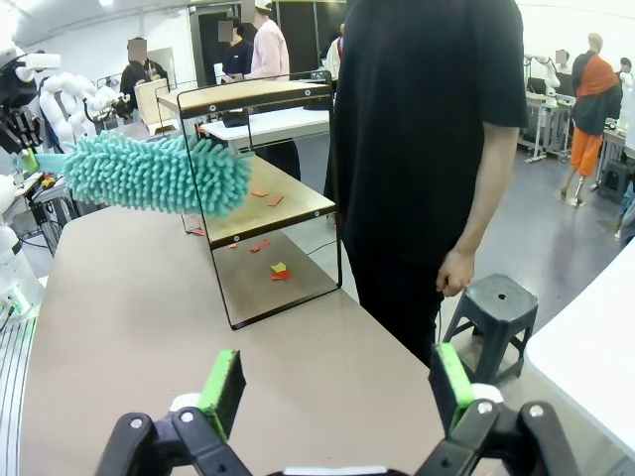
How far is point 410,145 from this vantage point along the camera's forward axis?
561mm

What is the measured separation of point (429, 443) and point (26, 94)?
767mm

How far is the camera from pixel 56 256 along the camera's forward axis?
0.824 metres

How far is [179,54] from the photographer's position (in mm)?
5535

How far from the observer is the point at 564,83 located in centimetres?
350.6

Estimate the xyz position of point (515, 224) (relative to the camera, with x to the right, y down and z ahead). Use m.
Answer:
(1.495, -0.168, 2.423)

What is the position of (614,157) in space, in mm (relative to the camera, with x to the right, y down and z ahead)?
(3192, -963, 2800)

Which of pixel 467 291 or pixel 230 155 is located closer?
pixel 230 155

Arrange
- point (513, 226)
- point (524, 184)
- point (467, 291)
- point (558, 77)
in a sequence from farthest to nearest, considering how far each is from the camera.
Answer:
point (558, 77) → point (524, 184) → point (513, 226) → point (467, 291)

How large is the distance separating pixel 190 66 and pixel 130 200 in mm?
6603

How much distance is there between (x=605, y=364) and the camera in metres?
0.399

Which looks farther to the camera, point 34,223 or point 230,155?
point 34,223

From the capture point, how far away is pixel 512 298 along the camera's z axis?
1.200 metres

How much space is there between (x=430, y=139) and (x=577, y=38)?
562.5 centimetres

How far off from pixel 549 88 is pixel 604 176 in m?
1.595

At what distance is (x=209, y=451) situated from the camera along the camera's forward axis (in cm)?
8.0

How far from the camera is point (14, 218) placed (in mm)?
1855

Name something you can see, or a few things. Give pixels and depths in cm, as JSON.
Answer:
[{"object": "shelf", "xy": [259, 204], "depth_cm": 57.1}, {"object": "grey stool", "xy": [496, 303], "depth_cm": 119.0}]
